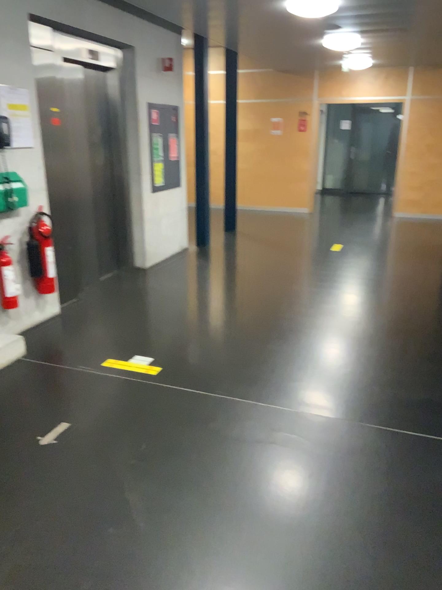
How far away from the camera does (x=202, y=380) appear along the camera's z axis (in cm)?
309

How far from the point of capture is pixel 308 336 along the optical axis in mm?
3729

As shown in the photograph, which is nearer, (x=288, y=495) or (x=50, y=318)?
(x=288, y=495)

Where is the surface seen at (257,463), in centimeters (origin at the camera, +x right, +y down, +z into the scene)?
(18, 82, 230)

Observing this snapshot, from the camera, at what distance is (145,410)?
108 inches

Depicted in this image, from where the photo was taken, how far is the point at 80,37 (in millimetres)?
4098

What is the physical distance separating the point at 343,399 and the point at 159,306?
80.0 inches

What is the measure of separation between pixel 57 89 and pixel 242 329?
2649mm

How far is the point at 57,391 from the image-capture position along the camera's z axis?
2.94 metres

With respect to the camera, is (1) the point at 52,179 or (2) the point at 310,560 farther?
(1) the point at 52,179

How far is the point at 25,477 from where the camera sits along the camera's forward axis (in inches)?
87.0

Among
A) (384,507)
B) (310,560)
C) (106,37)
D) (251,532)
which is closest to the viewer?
(310,560)

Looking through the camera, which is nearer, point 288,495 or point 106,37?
point 288,495

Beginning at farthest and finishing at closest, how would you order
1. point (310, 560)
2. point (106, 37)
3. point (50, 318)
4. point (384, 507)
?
point (106, 37) > point (50, 318) > point (384, 507) > point (310, 560)

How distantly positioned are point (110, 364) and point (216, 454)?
3.89 feet

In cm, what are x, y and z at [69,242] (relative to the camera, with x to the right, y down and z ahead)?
(-139, -43, 452)

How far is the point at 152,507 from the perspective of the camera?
203 centimetres

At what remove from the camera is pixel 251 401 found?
2861 millimetres

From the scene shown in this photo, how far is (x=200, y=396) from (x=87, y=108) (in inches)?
125

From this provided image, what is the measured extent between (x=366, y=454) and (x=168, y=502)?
38.7 inches

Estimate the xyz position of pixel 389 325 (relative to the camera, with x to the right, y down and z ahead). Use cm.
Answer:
(136, 29, 396)

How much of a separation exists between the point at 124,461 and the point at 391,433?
136cm

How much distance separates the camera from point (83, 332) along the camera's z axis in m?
3.78
